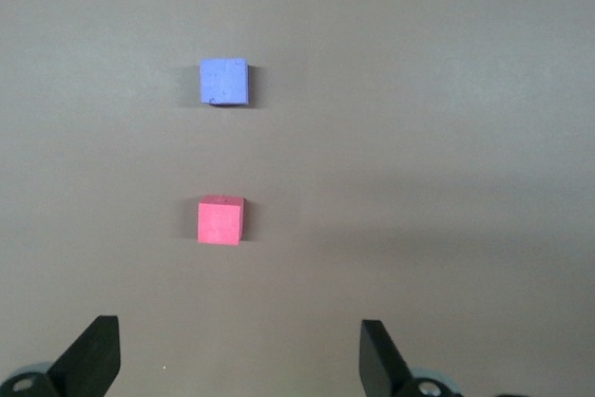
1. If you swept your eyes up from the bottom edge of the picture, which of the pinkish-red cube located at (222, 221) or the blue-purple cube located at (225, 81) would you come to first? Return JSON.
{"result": "the pinkish-red cube"}
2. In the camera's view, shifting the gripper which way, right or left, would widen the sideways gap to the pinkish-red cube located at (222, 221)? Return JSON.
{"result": "right"}
